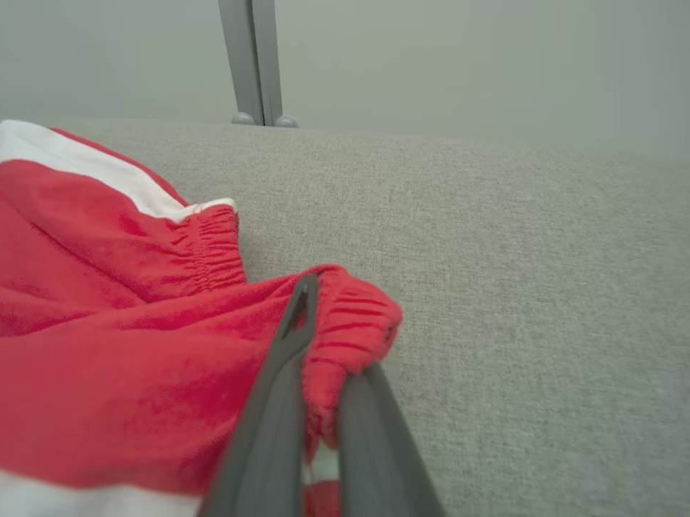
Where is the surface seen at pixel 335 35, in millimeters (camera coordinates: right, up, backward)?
(-13, 301, -474)

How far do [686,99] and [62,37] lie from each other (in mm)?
904

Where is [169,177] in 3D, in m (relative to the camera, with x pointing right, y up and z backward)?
(-0.110, 0.051, -0.211)

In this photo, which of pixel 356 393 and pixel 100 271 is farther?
pixel 100 271

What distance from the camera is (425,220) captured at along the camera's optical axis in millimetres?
198

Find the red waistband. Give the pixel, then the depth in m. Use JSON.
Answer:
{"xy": [350, 322], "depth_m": 0.082}

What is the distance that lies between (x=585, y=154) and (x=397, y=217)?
0.560 ft

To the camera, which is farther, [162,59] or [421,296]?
[162,59]

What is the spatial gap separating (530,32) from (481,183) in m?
0.36

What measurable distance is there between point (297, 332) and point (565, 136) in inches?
24.21

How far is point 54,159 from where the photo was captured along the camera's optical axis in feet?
0.47

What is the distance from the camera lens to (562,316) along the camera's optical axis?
160mm

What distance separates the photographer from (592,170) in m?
0.25

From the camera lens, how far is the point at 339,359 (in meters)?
0.07

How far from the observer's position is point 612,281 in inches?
6.96

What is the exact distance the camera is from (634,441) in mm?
127

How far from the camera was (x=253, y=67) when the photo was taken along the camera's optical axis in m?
0.52

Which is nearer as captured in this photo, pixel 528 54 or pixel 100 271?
pixel 100 271
